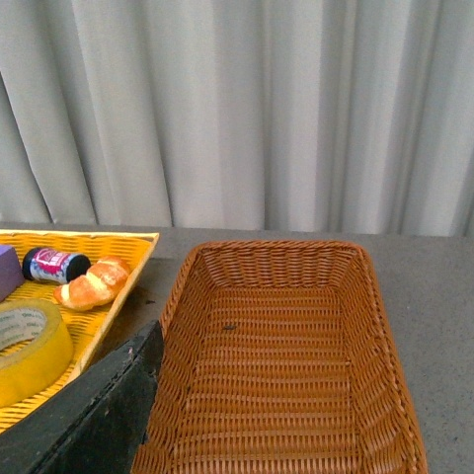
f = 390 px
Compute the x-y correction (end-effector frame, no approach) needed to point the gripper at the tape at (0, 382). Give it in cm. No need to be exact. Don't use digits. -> left by twenty-nine centimetres / down by twenty-four centimetres
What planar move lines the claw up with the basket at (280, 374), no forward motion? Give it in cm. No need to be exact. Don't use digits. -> left by one centimetre / down by twenty-seven centimetres
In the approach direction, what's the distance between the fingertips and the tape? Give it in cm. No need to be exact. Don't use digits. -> eighteen centimetres
